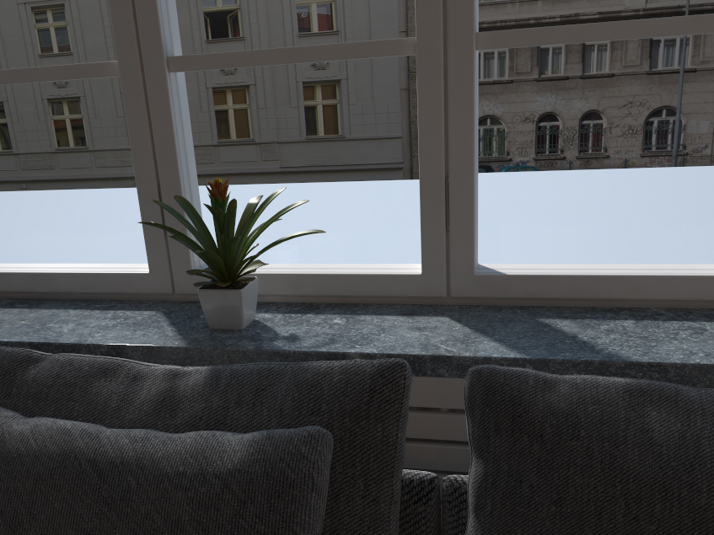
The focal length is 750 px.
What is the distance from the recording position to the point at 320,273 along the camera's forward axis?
5.80 ft

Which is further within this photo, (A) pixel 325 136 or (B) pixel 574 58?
(A) pixel 325 136

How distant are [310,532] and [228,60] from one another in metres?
1.08

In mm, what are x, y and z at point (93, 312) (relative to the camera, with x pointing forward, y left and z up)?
(1818, 652, -110)

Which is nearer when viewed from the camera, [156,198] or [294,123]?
[156,198]

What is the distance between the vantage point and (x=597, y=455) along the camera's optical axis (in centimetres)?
106

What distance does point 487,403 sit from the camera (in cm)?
113

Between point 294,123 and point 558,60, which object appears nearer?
point 558,60

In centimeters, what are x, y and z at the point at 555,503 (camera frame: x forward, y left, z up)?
(106, -29, -34)

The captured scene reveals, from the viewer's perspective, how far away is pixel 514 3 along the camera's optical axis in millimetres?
53012

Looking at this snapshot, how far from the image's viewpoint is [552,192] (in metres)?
50.1

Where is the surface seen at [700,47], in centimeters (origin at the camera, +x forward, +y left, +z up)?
(4875, -2139, 1359)

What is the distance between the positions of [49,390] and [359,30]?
2237 inches

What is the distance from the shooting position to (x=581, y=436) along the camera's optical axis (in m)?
1.07

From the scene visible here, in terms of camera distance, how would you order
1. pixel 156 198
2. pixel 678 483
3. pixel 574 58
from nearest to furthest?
pixel 678 483, pixel 156 198, pixel 574 58

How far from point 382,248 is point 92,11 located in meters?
29.7

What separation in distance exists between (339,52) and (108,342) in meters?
0.80

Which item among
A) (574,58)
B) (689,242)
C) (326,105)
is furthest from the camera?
(326,105)

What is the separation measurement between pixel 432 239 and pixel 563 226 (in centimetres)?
4592

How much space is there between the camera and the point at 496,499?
43.3 inches

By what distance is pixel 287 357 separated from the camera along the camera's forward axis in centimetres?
149

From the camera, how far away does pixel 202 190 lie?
58.3m

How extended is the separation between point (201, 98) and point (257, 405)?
2357 inches
